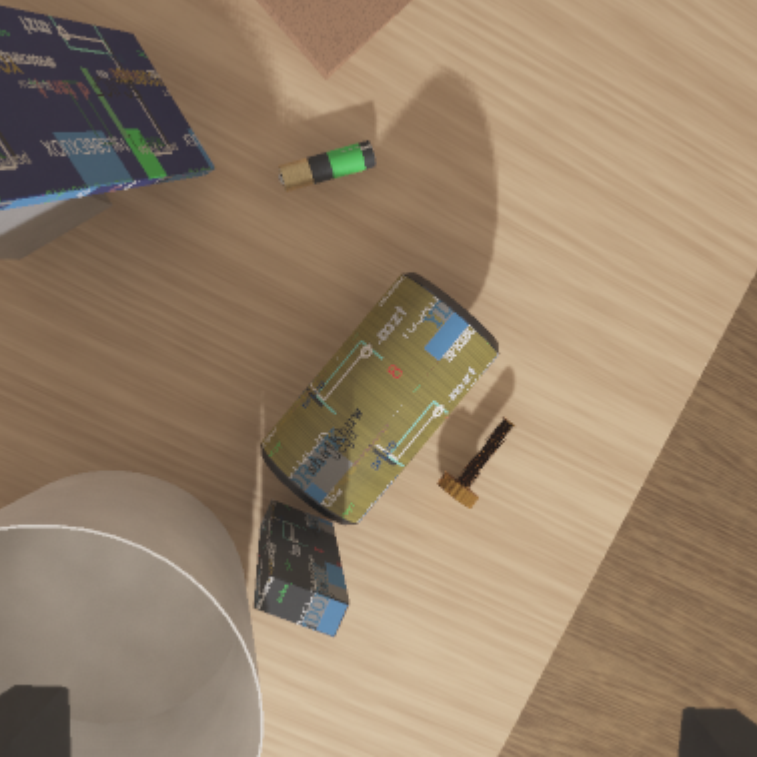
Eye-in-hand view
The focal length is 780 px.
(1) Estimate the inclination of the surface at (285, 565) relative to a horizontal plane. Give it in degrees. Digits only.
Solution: 90
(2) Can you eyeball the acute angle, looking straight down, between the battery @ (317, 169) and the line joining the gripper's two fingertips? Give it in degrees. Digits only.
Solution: 19
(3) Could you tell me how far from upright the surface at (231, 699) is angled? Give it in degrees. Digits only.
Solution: 6
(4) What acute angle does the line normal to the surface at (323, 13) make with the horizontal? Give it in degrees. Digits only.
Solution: 79
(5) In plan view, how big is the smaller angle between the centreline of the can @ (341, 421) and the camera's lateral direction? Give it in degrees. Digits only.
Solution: 50
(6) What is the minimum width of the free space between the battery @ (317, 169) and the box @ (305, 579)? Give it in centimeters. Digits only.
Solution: 16.9
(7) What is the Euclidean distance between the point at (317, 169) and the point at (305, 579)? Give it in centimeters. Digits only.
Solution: 20.7
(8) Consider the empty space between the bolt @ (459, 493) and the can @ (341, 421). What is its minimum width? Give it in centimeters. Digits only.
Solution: 3.0
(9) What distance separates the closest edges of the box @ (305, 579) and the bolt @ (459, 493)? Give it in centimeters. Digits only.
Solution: 6.3
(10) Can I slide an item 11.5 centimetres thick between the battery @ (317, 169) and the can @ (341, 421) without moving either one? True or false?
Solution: false
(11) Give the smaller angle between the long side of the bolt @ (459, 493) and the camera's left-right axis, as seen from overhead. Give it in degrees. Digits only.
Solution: 53
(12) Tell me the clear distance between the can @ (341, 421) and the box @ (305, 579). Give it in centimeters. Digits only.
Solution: 1.3
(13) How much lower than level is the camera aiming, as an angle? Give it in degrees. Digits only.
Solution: 80
